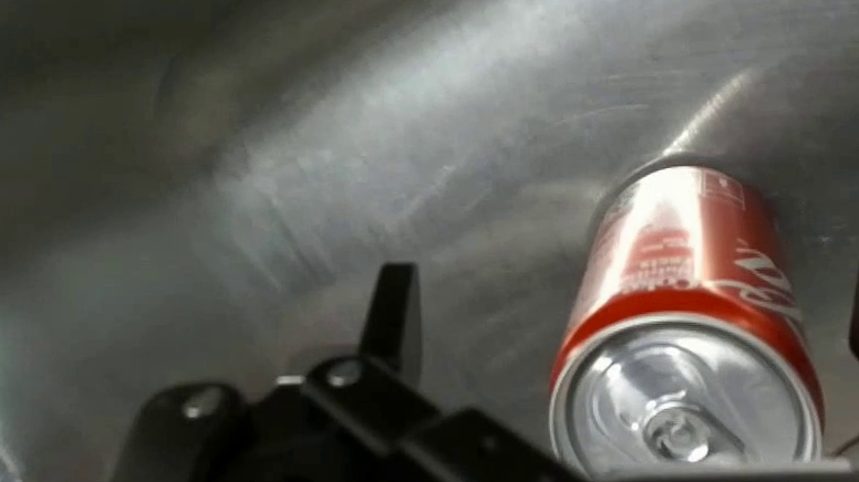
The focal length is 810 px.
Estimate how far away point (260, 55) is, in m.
0.266
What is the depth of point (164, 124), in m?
0.264
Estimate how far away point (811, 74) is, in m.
0.236
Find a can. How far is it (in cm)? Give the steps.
Location: (685, 387)
Endpoints: (568, 327), (797, 307)
Apparent span = sqrt((797 - 568)^2 + (327 - 307)^2) = 230 px
Physical span ≈ 5.0 cm
Depth = focal length * physical span / apparent span = 810 * 5.0 / 230 = 17.6 cm
